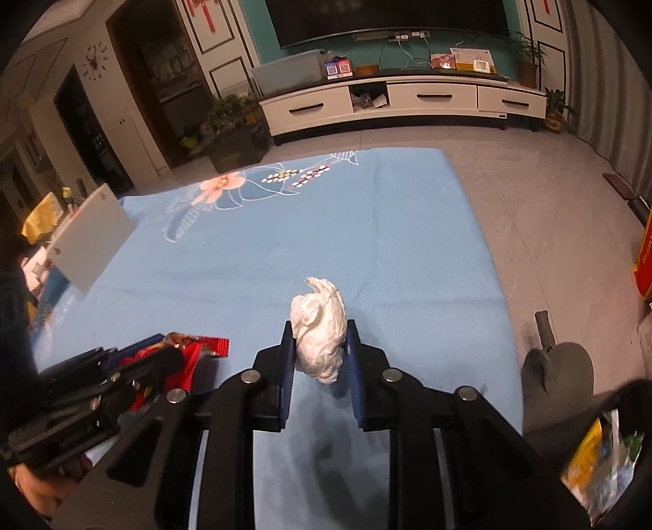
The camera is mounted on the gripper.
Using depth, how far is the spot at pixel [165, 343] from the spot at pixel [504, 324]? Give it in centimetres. 24.0
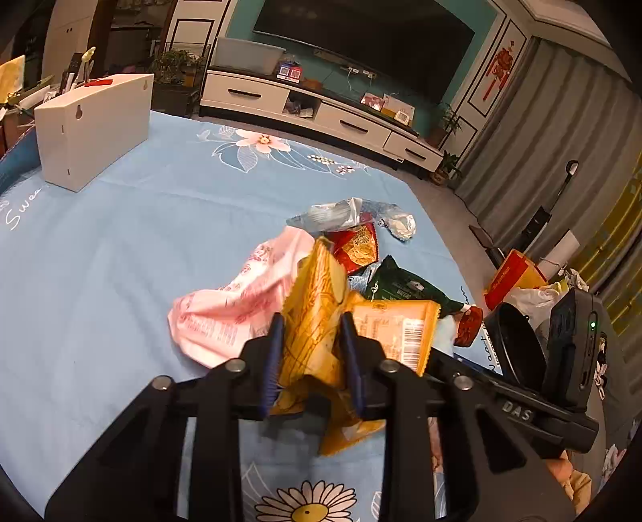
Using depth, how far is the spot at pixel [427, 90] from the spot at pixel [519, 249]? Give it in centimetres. 152.0
